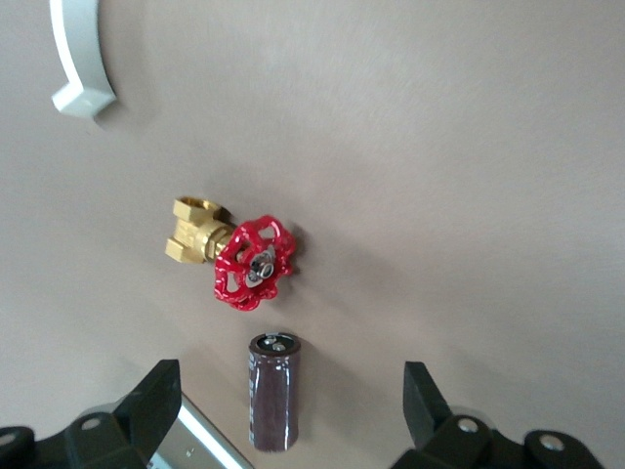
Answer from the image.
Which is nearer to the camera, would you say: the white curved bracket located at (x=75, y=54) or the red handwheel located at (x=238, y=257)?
red handwheel
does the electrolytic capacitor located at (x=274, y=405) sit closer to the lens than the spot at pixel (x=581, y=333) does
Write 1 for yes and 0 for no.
0
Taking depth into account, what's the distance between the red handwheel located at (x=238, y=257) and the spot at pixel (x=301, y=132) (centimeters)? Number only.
8
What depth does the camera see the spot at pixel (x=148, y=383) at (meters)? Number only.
0.13
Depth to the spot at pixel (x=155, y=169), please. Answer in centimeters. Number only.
24
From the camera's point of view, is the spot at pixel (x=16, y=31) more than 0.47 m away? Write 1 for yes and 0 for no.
0
